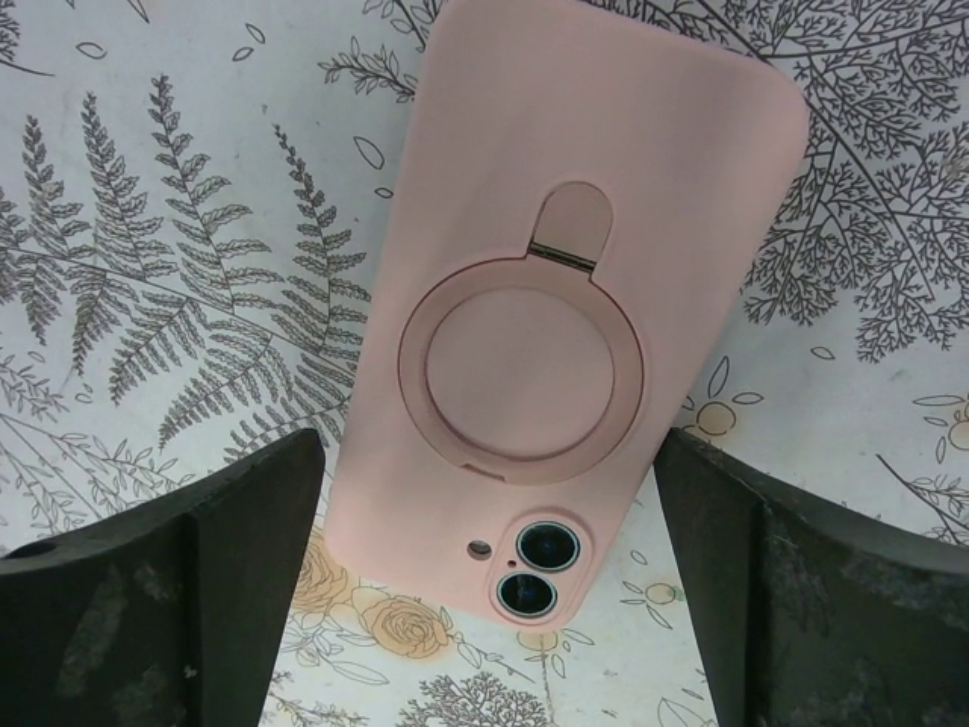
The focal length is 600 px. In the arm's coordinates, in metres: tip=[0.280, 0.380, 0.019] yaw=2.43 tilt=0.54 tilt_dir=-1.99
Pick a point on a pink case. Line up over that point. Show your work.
Pink case: at (600, 165)
Going straight down, the gripper lands at: (483, 447)
Gap right in the picture ≈ 0.026 m
Gap up in the picture ≈ 0.067 m
Picture right, in the arm's axes = (cos(yaw), sin(yaw)) = (cos(2.43), sin(2.43)) = (-0.757, 0.653)
Picture up, in the arm's axes = (-sin(yaw), cos(yaw)) = (-0.653, -0.757)
Move = gap right × picture right + gap up × picture up = 0.026 × (-0.757, 0.653) + 0.067 × (-0.653, -0.757) = (-0.063, -0.034) m
New position = tip + move = (0.280, 0.380) + (-0.063, -0.034) = (0.217, 0.346) m
Length of the move = √((-0.063)² + (-0.034)²) = 0.072 m
Lined up to begin with (within 0.02 m)? 0.072 ≥ 0.02, so no
